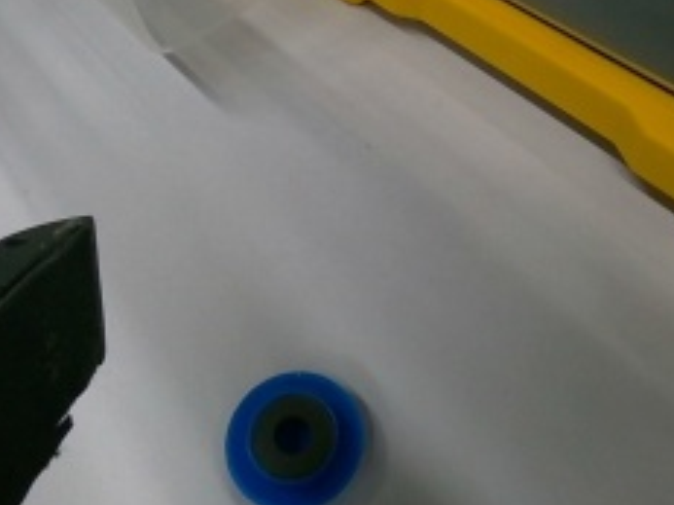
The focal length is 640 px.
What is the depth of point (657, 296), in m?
0.153
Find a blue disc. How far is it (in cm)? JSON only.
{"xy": [299, 430], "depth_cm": 13.7}
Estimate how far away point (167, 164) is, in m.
0.194
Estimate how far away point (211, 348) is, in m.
0.155
